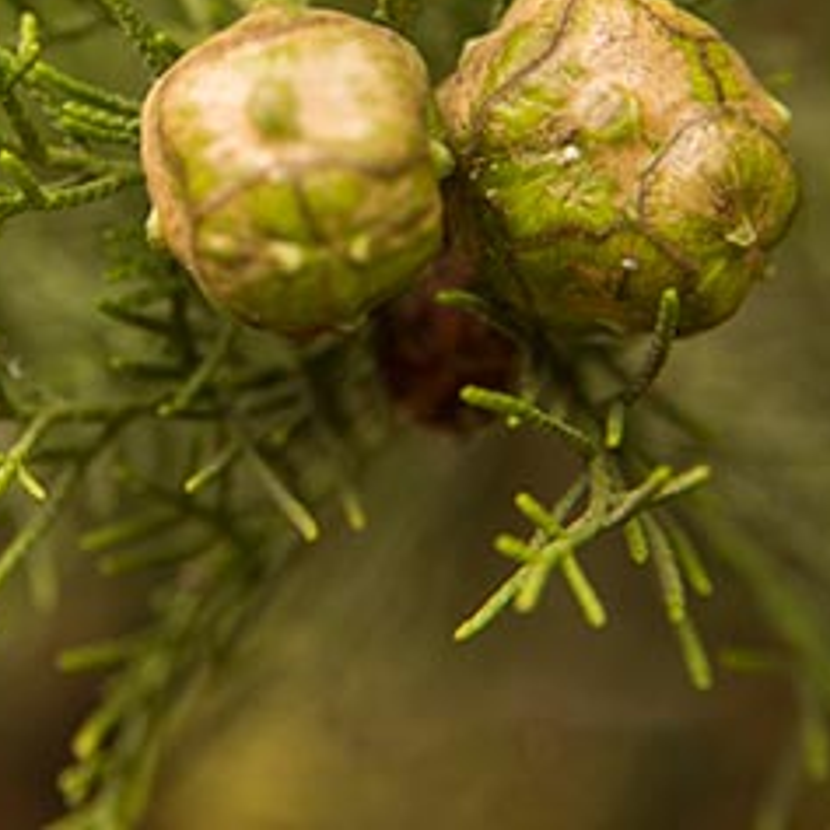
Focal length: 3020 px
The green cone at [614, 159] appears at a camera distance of 10 inches.
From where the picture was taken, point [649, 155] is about 10 inches away.
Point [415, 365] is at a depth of 11 inches.
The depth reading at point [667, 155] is 10 inches.
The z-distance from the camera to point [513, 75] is 10 inches.
